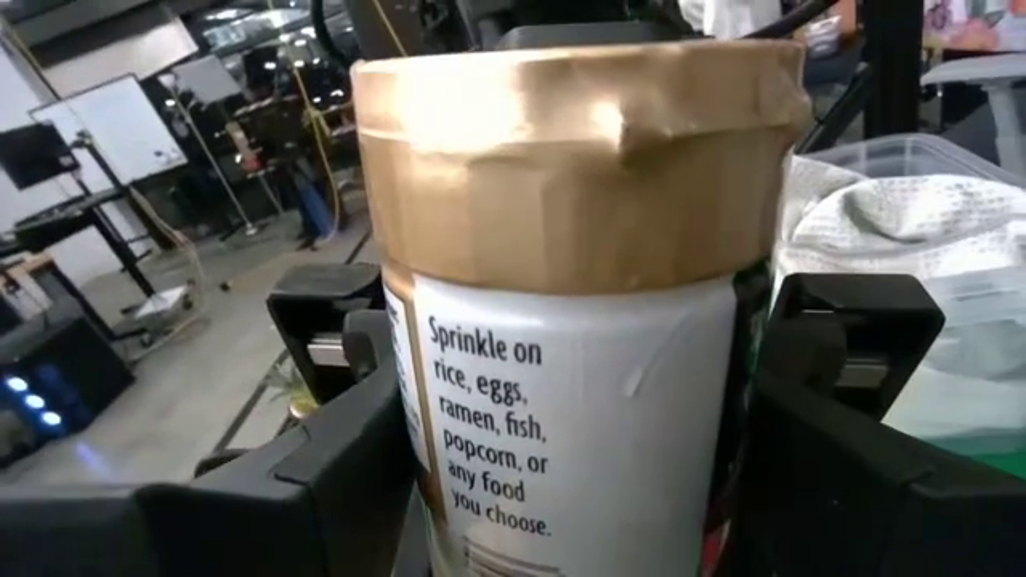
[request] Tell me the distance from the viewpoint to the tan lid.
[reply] 55 millimetres
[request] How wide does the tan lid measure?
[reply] 26 millimetres
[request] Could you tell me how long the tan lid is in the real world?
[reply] 52 millimetres
